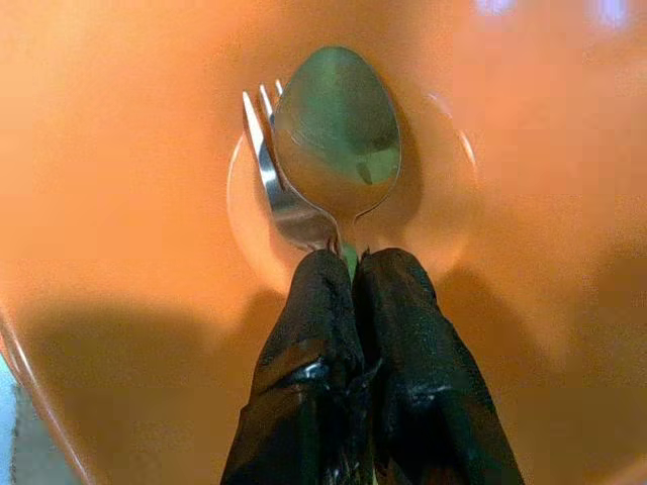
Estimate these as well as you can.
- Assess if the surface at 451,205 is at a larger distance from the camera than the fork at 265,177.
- yes
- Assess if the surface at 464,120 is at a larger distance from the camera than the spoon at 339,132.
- yes
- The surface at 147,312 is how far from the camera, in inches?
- 5 in
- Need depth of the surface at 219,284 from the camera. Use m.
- 0.13 m
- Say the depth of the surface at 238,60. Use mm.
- 131 mm
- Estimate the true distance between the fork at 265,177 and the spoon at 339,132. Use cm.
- 3 cm
